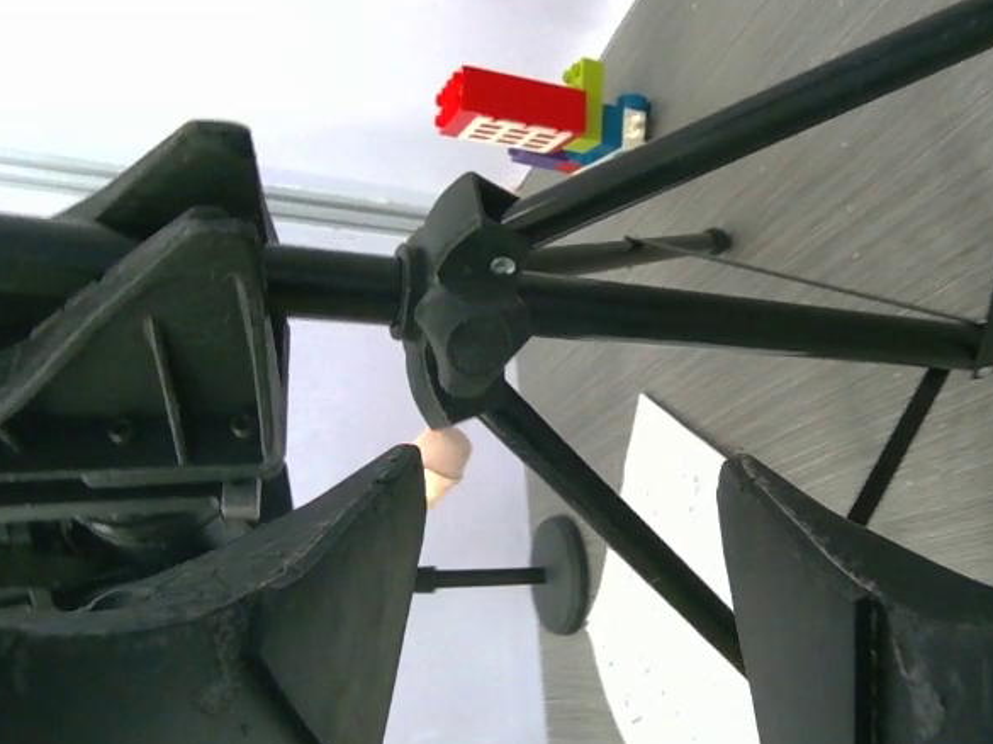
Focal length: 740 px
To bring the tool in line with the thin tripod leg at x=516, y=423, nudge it left.
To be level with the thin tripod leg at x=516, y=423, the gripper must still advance 0.04 m.
